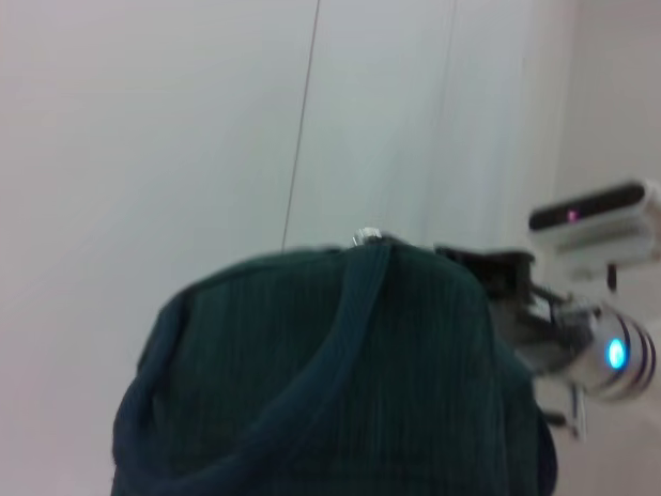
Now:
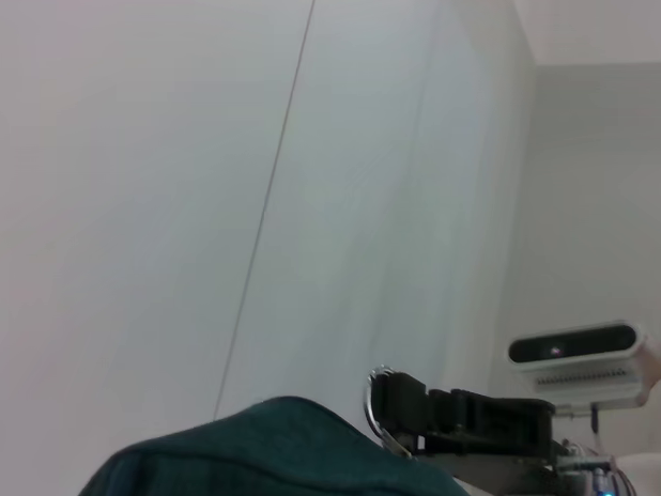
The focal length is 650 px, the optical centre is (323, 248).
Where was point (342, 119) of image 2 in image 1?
[375, 13]
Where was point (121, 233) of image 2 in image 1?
[166, 144]
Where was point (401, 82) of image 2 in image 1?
out of view
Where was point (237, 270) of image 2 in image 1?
[282, 176]
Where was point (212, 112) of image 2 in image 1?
[241, 17]
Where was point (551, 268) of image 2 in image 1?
[606, 156]
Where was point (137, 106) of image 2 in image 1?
[167, 16]
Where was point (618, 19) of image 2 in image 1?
out of view
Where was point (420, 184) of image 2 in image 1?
[462, 77]
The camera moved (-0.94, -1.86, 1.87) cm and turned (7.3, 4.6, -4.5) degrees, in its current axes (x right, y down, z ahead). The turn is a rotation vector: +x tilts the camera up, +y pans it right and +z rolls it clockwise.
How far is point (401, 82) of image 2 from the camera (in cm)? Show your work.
Match in image 1: out of view, so can't triangulate
Estimated depth ≈ 105.9 cm
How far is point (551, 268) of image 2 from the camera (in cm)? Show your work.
Match in image 1: (606, 156)
Lens distortion: small
Without the rotation = (606, 156) rotated by (-7.3, -4.6, 4.5) degrees = (547, 260)
Shift in y = 260 − 268 = -8 px, too small to triangulate
Estimated depth ≈ 177.4 cm
